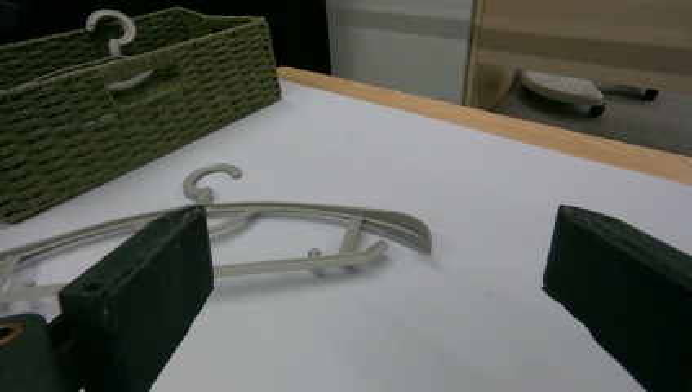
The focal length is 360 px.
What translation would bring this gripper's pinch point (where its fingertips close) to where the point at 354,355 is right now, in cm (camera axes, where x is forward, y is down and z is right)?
(11.6, 9.7, -0.3)

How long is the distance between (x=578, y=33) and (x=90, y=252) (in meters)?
1.472

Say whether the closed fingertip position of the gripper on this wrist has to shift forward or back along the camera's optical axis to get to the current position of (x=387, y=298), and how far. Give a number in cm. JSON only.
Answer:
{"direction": "forward", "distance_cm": 14.8}

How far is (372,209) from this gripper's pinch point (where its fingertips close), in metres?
0.200

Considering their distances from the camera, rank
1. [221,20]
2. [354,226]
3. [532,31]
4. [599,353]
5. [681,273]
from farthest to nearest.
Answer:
1. [532,31]
2. [221,20]
3. [354,226]
4. [599,353]
5. [681,273]

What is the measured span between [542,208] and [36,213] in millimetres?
513

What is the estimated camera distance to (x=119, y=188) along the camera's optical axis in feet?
1.323

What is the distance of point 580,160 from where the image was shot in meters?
0.376

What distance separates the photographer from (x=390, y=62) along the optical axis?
1.601 m

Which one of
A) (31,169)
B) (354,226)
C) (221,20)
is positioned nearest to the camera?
(354,226)

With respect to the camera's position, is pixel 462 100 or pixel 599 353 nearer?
pixel 599 353

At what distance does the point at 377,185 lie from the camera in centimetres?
37.0

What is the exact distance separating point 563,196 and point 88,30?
69.4 cm

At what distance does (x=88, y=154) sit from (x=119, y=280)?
416 millimetres

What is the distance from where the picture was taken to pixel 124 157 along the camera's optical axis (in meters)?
0.419

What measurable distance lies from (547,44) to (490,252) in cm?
129.1

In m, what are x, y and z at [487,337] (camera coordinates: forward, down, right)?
(0.231, 0.093, 0.093)

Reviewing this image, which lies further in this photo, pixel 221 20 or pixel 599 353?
pixel 221 20

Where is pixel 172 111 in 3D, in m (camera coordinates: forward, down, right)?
(0.444, -0.105, -0.218)

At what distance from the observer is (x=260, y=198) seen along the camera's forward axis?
36.8 cm

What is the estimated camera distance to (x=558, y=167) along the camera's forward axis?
368 millimetres

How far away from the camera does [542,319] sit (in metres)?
0.237

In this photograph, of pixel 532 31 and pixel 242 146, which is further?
pixel 532 31

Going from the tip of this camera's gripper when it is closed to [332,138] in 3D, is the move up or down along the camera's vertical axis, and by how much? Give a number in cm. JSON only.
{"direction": "up", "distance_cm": 8.0}

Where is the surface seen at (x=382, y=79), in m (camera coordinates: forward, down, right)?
(1.670, -0.548, 0.176)

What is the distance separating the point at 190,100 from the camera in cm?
45.7
